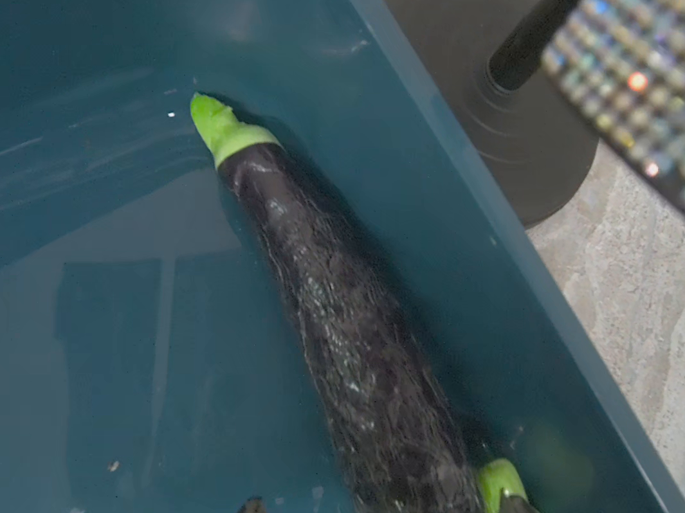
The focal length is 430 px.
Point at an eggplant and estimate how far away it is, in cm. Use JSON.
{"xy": [402, 458], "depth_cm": 11.2}
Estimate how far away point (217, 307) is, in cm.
14.8
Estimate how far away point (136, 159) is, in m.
0.15
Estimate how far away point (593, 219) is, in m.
0.21
